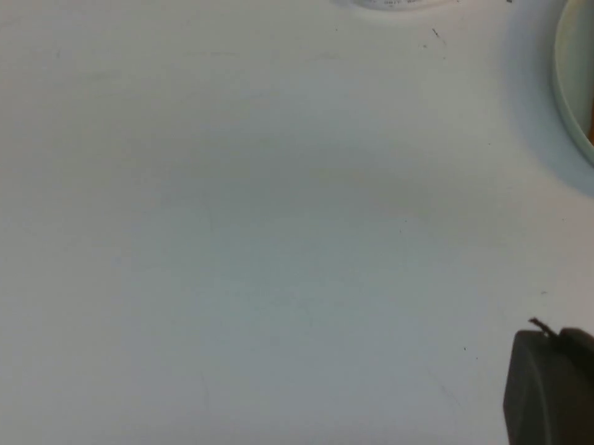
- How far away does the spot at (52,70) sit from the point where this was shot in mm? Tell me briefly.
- The camera sees the spot at (52,70) at a depth of 339 mm.
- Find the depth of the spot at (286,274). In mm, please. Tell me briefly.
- The camera is separated from the spot at (286,274) by 313 mm.
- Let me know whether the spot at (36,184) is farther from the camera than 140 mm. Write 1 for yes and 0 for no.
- 1
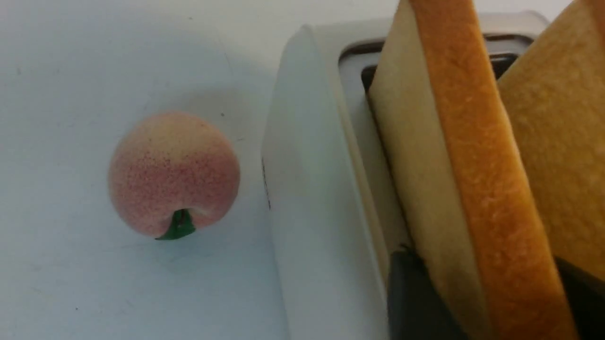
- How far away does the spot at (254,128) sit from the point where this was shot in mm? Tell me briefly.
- The camera sees the spot at (254,128) at a depth of 338 mm.
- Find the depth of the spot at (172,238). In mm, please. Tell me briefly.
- The camera is separated from the spot at (172,238) by 282 mm.
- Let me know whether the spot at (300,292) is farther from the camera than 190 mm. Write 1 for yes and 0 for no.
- 1
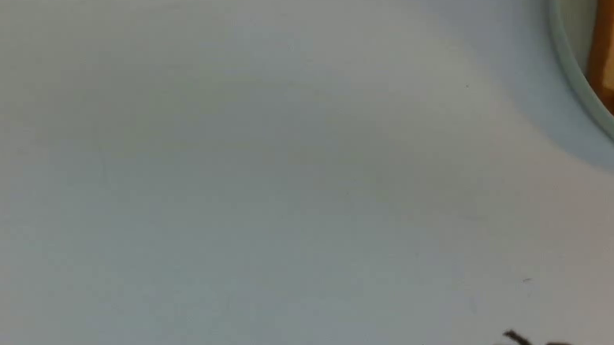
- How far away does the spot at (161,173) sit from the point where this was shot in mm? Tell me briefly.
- The camera sees the spot at (161,173) at a depth of 311 mm.
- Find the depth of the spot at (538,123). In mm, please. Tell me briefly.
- The camera is separated from the spot at (538,123) by 361 mm.
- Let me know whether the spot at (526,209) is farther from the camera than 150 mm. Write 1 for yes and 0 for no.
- 1
